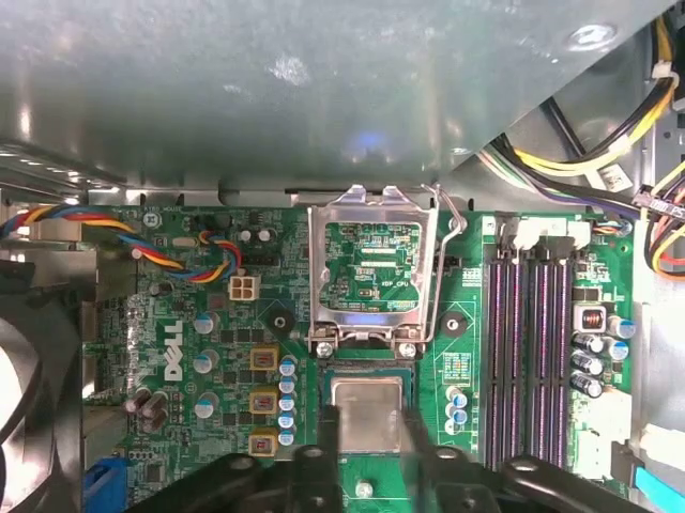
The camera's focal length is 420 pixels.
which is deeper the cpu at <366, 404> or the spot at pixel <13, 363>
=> The cpu at <366, 404> is more distant.
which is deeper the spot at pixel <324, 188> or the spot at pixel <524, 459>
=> The spot at pixel <324, 188> is more distant.
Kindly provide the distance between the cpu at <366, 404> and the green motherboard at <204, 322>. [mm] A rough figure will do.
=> I'd say 75 millimeters.
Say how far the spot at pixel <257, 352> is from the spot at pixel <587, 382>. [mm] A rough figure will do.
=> My estimate is 138 millimeters.
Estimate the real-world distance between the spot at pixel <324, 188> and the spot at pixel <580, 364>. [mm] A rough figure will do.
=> Around 132 millimeters.
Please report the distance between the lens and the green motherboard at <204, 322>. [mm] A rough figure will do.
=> 174 millimeters, roughly.
